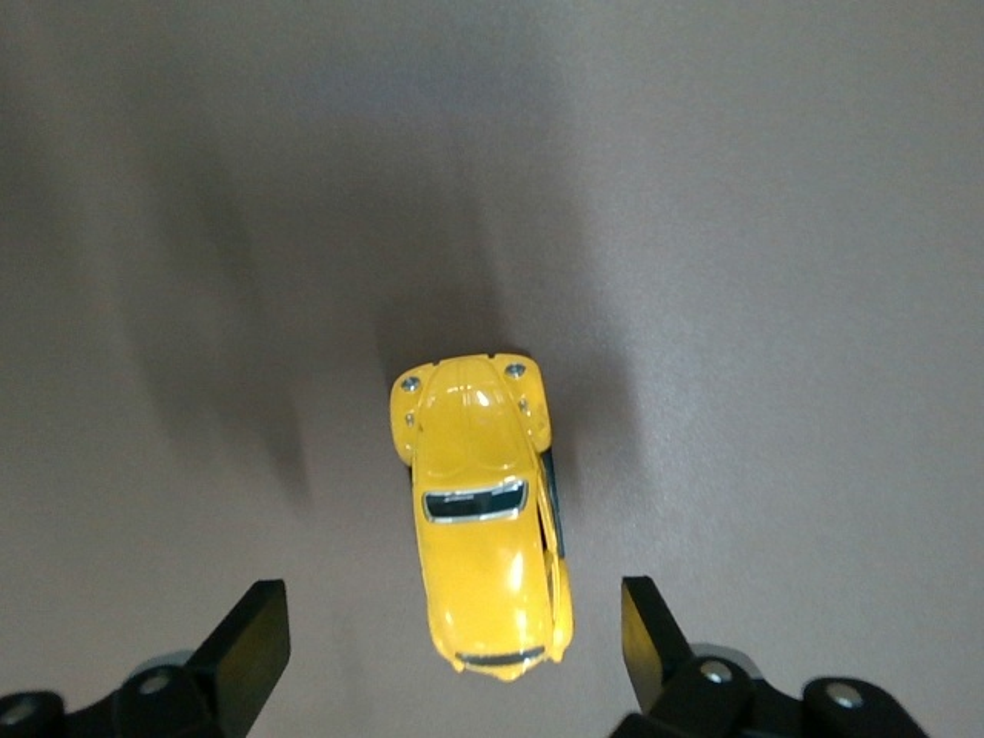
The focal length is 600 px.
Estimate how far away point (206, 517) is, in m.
0.20
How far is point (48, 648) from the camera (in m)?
0.21
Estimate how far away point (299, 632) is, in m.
0.21
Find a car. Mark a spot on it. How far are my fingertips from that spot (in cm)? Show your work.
Where the fingertips would meet: pixel (456, 588), depth ≈ 16.4 cm
Car: pixel (469, 415), depth ≈ 15.6 cm
Forward = object depth - fingertip depth = 15.6 - 16.4 = -0.8 cm
Right of the fingertips ≈ 0.4 cm
Down from the fingertips ≈ -4.8 cm
Straight-line distance = sqrt(forward^2 + right^2 + down^2) = sqrt((-0.8)^2 + 0.4^2 + (-4.8)^2) = 4.9 cm
